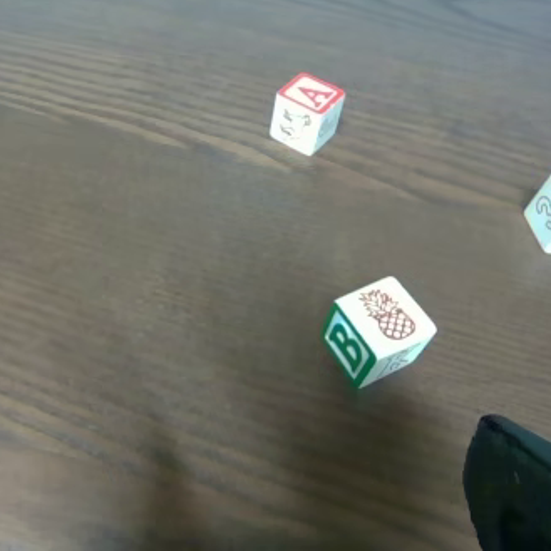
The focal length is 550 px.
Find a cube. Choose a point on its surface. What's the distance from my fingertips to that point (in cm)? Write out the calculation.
Where the fingertips would meet: at (208, 443), depth ≈ 9.5 cm
Cube: at (379, 325), depth ≈ 21.2 cm
Forward = object depth − fingertip depth = 21.2 − 9.5 = 11.7 cm
Right of the fingertips ≈ 6.5 cm
Down from the fingertips ≈ -0.5 cm
Straight-line distance = √(forward² + right² + down²) = √(11.7² + 6.5² + (-0.5)²) = 13.4 cm
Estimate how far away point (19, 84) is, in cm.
34.3
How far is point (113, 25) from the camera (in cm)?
39.3
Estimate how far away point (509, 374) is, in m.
0.236
